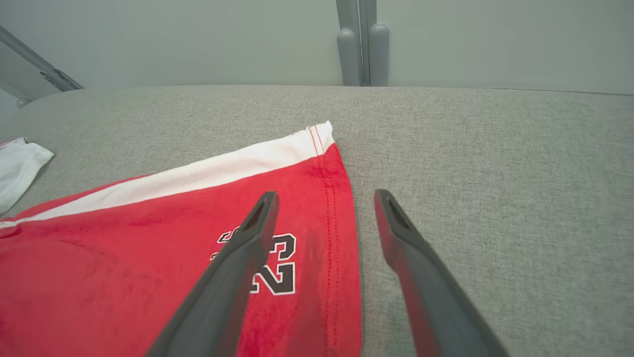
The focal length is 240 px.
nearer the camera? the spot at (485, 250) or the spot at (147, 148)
The spot at (485, 250).

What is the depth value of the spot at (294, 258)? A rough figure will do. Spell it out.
Fifteen centimetres.

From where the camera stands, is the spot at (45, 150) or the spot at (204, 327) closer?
The spot at (204, 327).

